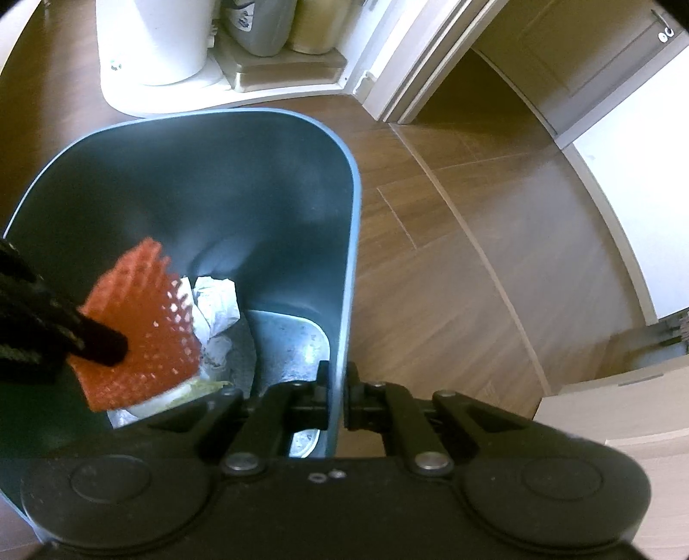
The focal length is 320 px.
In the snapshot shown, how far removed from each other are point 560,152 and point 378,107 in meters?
1.207

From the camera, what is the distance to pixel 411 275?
0.602 metres

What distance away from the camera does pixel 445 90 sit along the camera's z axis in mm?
949

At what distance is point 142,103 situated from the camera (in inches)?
19.45

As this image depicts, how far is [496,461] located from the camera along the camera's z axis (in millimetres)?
53

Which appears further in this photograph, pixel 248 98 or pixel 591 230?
pixel 591 230

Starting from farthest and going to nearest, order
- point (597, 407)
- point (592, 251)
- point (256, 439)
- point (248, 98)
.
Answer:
point (592, 251) > point (248, 98) > point (597, 407) > point (256, 439)

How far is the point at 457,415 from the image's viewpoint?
0.077 meters

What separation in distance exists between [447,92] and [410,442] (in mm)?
1243

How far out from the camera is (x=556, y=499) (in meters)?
0.038

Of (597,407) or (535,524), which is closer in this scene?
(535,524)

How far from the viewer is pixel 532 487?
0.043 m

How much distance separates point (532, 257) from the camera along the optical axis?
79.4cm

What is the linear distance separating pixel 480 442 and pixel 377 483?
26 millimetres

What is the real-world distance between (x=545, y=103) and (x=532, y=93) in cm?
9.9

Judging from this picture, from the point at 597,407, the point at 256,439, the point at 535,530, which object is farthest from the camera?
the point at 597,407

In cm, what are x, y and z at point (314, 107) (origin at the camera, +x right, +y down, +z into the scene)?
(-6.4, -45.7, 66.4)

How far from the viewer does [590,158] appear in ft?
4.040

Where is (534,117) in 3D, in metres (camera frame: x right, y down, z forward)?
(1.042, -0.974, 1.287)

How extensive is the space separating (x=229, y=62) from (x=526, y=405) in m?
1.052

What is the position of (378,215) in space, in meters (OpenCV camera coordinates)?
(0.073, -0.165, 0.618)

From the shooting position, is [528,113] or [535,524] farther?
[528,113]

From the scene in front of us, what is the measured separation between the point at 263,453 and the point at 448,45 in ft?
2.800
